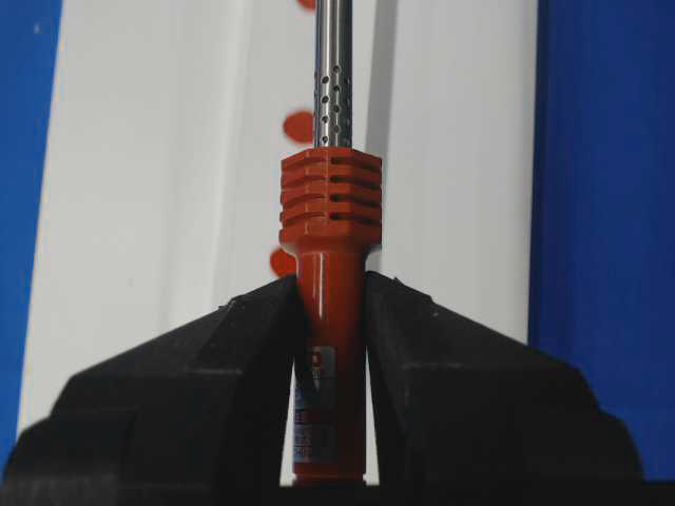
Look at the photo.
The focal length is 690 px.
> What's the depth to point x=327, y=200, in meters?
I'd say 0.152 meters.
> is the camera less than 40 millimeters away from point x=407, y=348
No
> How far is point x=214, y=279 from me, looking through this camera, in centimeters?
The depth is 30.9 centimeters.
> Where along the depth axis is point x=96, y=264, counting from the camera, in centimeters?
Estimated at 30.4 centimeters.
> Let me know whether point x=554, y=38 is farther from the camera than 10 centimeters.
Yes
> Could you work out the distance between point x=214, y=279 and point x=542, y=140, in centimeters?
Around 17.3 centimeters.
